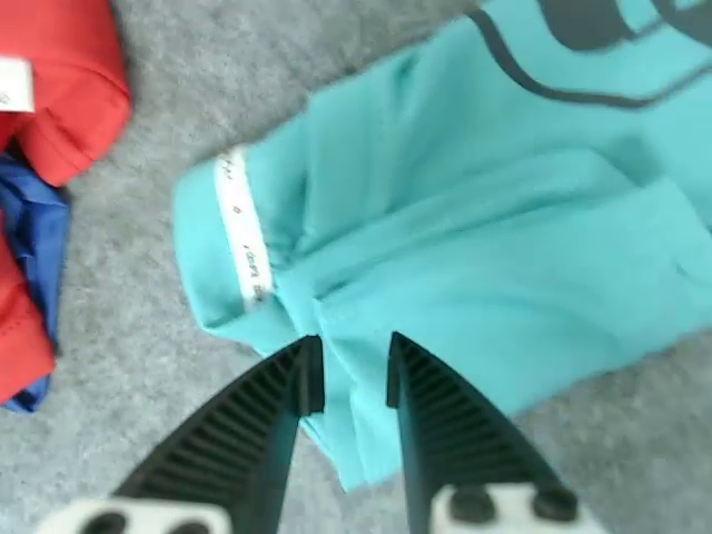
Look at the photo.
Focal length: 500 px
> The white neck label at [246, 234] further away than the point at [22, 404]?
no
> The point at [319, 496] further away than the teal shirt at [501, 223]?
yes
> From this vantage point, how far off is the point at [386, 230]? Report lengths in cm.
approx. 16.6 cm
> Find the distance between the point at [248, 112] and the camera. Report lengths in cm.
approx. 16.9 cm
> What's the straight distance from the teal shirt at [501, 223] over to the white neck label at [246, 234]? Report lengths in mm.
approx. 83 mm
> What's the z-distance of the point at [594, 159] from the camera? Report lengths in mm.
approx. 157 mm
